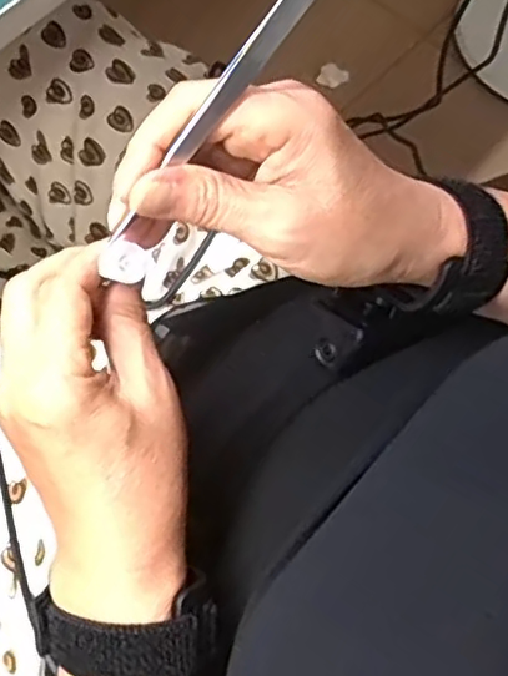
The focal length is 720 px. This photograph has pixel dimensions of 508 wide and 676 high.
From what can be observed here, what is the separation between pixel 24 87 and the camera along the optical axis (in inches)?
17.77

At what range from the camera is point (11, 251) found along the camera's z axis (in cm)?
47.8

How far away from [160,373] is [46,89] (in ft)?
0.862

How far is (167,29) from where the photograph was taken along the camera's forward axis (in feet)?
3.545

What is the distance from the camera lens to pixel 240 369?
1.320 ft

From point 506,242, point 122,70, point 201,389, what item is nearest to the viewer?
point 506,242

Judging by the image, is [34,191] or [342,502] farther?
[34,191]

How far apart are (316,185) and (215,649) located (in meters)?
0.178

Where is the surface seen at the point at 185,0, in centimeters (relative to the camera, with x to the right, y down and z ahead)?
(-10.7, -53.2, 109.3)

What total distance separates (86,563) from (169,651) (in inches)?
1.64

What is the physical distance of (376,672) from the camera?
241mm

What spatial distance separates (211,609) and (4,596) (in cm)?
16.3

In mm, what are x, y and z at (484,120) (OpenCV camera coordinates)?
(335, -328, 1125)

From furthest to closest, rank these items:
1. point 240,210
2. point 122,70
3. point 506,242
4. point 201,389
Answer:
1. point 122,70
2. point 201,389
3. point 506,242
4. point 240,210

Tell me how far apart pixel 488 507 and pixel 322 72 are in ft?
3.175

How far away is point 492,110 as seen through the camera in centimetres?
112.2

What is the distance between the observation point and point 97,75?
0.454 m

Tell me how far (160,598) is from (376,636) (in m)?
0.076

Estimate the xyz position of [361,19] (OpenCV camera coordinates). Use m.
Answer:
(0.161, -0.488, 1.106)

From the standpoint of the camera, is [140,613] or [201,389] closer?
[140,613]

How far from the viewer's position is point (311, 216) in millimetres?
267

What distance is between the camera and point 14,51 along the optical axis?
1.462 ft

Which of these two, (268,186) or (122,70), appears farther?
(122,70)
